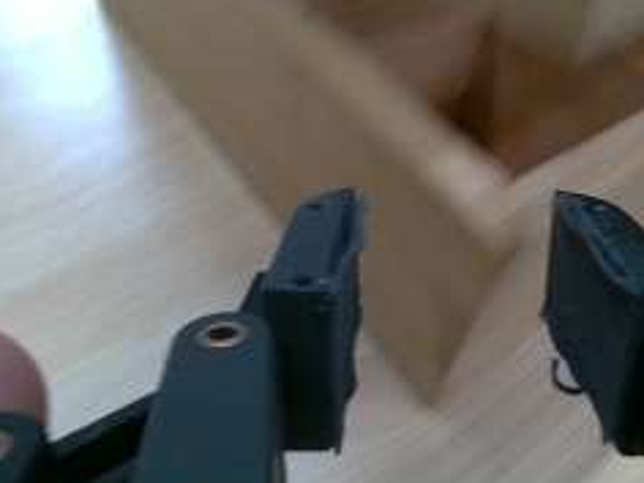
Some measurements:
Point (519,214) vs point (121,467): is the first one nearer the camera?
Nope.
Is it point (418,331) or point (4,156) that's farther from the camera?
Point (4,156).
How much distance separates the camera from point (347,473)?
About 0.154 m.
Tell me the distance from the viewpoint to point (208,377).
About 0.066 m.
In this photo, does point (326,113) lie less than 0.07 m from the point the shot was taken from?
Nope.
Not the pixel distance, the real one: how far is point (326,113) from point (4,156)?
About 0.128 m.
